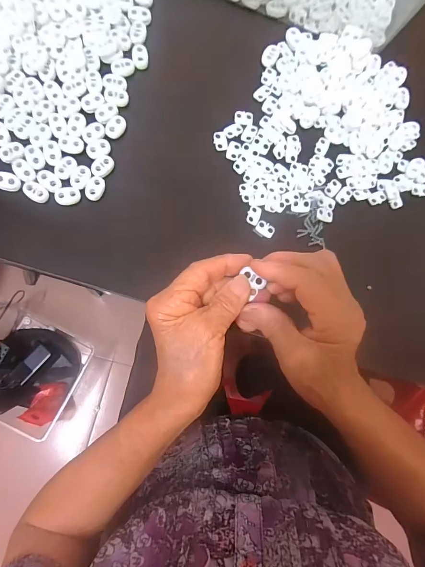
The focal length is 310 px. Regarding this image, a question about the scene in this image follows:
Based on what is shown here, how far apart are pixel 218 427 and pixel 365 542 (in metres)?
0.190

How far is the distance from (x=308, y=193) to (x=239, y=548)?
323mm

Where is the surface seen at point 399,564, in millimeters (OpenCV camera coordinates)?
(138, 208, 204)

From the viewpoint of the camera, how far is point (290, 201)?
0.337 meters

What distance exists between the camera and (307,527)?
21.8 cm

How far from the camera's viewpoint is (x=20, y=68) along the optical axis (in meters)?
0.317

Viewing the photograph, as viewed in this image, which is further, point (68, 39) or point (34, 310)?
point (34, 310)

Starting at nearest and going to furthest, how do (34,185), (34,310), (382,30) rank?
(34,185), (382,30), (34,310)

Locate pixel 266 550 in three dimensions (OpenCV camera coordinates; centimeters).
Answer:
(3.9, 19.7, 20.1)

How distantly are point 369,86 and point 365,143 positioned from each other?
0.203 ft

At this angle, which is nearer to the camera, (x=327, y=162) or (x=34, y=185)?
(x=34, y=185)

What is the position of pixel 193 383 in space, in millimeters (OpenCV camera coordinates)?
(-14, 73, 210)

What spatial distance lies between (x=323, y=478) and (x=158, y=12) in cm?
51.1

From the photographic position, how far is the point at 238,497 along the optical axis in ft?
0.809

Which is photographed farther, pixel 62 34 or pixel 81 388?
pixel 81 388

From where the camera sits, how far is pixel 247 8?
0.383 meters

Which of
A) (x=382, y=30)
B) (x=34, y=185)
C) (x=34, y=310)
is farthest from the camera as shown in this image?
(x=34, y=310)

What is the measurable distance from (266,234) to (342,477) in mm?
293

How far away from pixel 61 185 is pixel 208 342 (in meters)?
0.206

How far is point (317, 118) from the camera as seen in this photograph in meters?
0.362

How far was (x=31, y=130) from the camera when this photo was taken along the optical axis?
30.6 centimetres

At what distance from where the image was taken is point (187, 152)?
33.7 centimetres

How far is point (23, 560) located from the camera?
0.199 metres
